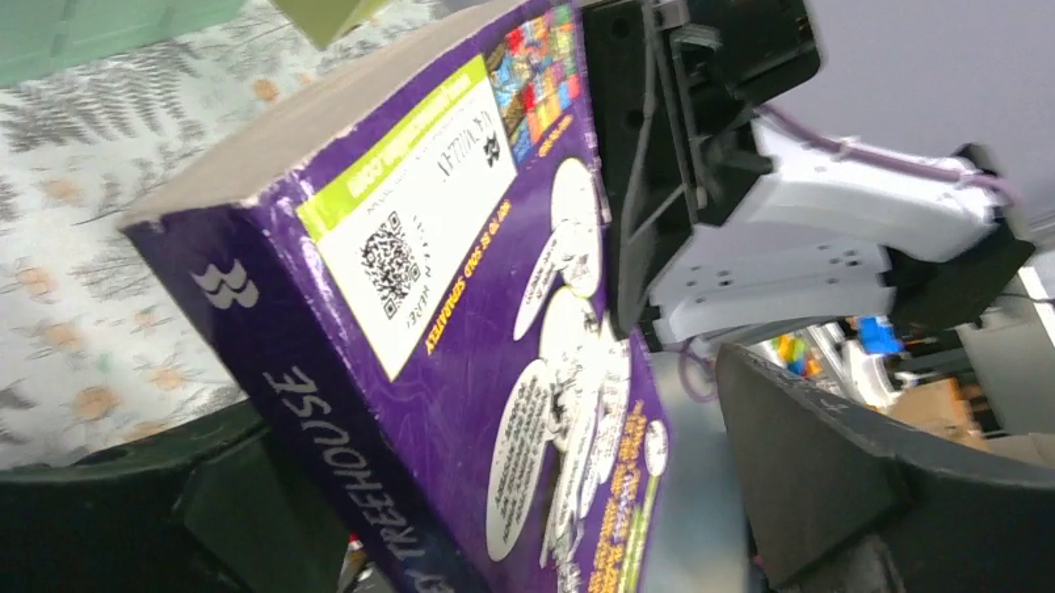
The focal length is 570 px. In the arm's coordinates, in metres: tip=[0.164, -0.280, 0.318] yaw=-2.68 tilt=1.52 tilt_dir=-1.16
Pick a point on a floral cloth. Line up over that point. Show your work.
Floral cloth: pixel (113, 373)
Where the gripper would land: (550, 355)
Offset right in the picture ≈ -0.063 m
Offset up in the picture ≈ 0.077 m, after correcting for the viewing angle (in raw pixels, the point is below the landing spot)
Picture right, in the arm's axes = (cos(yaw), sin(yaw)) = (cos(-2.68), sin(-2.68)) = (-0.895, -0.445)
Picture up, in the arm's axes = (-sin(yaw), cos(yaw)) = (0.445, -0.895)
Move = offset right × picture right + offset up × picture up = -0.063 × (-0.895, -0.445) + 0.077 × (0.445, -0.895) = (0.091, -0.041) m
Goal = tip + move = (0.164, -0.280) + (0.091, -0.041) = (0.255, -0.321) m
Length of the move = √(0.091² + (-0.041)²) = 0.100 m
Lined up already (within 0.02 m)? 0.100 ≥ 0.02, so no
